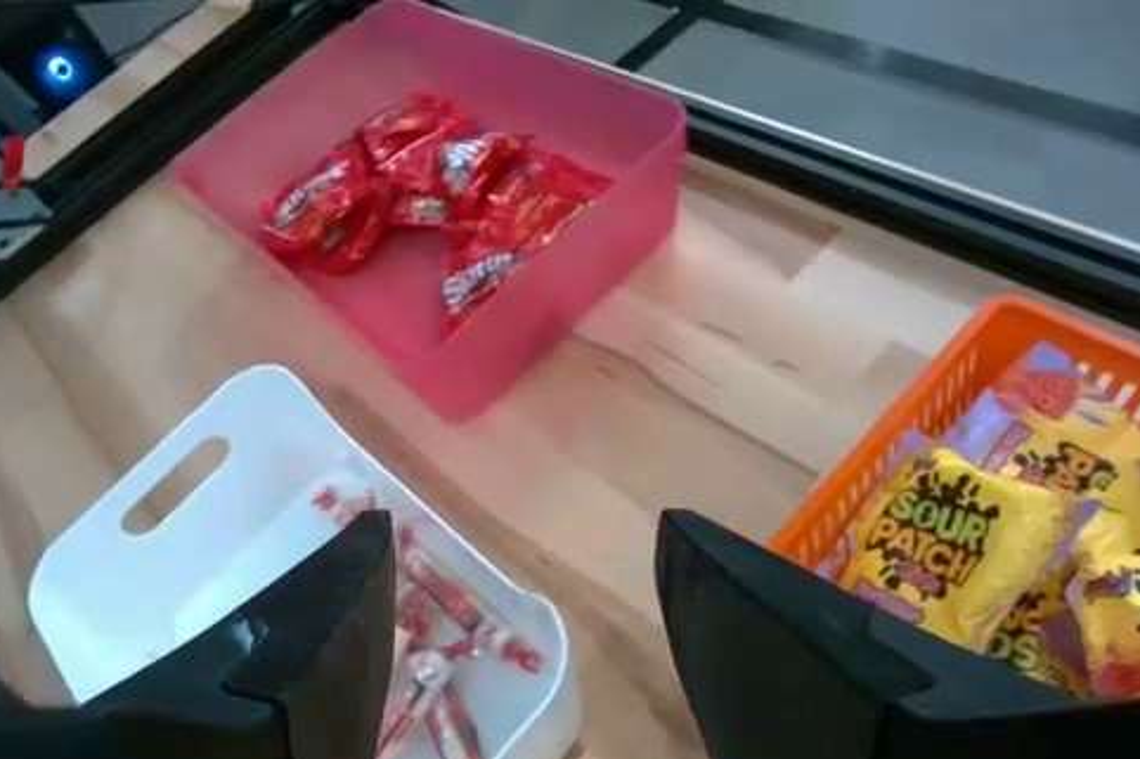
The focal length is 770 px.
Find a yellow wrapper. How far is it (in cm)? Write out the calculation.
Position in the image: (963, 530)
Endpoints: (870, 499), (1041, 581)
Size in pixels = sqrt((1041 - 870)^2 + (581 - 499)^2) = 190 px
Actual size ≈ 5.6 cm
Depth = focal length * actual size / size in pixels = 770 * 5.6 / 190 = 22.7 cm
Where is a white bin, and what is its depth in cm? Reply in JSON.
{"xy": [128, 589], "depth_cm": 34.0}
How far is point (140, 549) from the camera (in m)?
0.337
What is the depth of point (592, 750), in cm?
28.5
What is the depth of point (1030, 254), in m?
0.318
